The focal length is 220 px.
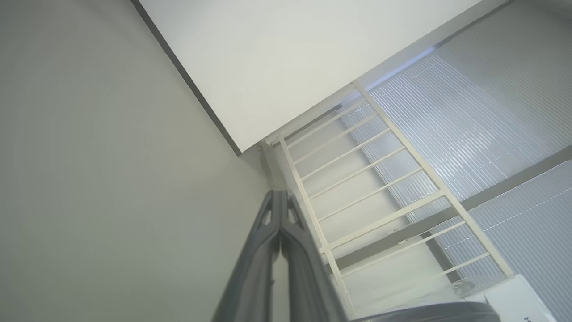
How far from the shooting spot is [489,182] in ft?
3.841

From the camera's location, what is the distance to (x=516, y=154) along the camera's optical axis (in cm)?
116.2

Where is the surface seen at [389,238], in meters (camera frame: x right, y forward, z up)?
(0.583, 1.214, -0.460)

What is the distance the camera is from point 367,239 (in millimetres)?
1258

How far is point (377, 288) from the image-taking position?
115.0 cm

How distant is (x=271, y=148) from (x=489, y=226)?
4.700 feet

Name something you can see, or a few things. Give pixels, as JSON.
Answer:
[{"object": "white wall", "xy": [277, 58]}, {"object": "white slatted rack", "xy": [357, 179]}]

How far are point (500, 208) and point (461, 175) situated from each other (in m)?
0.240

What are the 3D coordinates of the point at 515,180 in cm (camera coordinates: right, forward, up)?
(124.0, 111.9, -12.8)

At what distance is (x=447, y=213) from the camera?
45.19 inches

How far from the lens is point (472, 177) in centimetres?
121.4

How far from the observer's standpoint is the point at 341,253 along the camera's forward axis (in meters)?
1.279

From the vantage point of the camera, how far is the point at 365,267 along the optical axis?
1.200m
